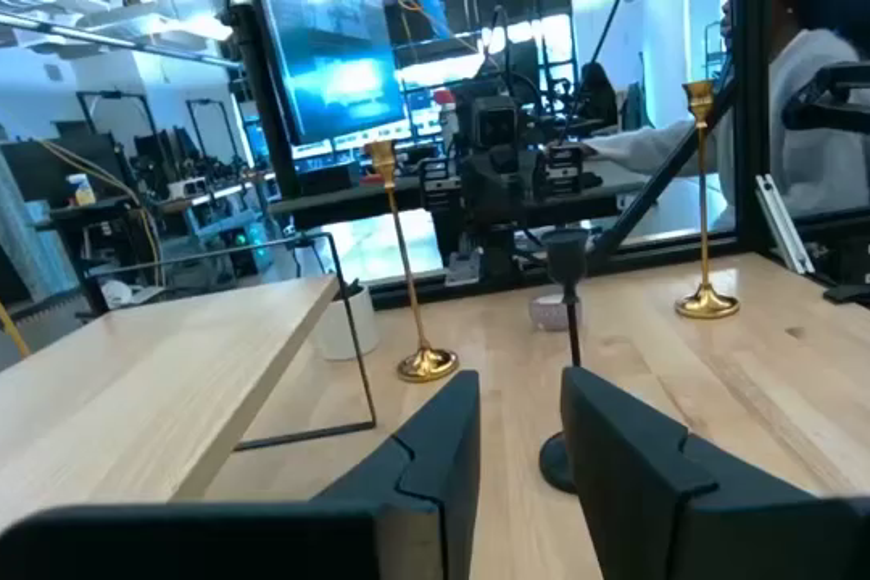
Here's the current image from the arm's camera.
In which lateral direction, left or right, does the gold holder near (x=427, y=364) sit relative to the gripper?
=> left
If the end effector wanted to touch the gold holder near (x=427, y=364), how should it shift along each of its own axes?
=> left 5.3cm, down 20.2cm and forward 39.7cm
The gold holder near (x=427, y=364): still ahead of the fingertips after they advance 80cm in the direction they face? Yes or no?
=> no
